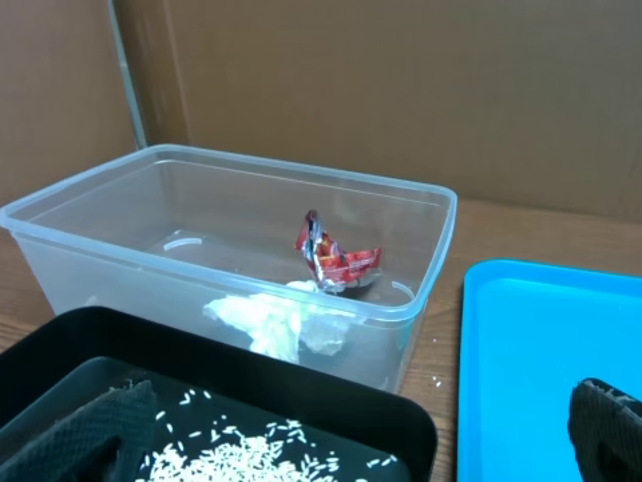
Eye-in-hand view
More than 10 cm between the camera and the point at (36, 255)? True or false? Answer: True.
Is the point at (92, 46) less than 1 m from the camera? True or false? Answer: True.
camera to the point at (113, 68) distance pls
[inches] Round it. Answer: 28 in.
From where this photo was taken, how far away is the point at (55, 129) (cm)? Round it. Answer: 63 cm.
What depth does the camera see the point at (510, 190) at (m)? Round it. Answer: 0.57 m.
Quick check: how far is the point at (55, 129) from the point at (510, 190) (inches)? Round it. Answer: 25 in.
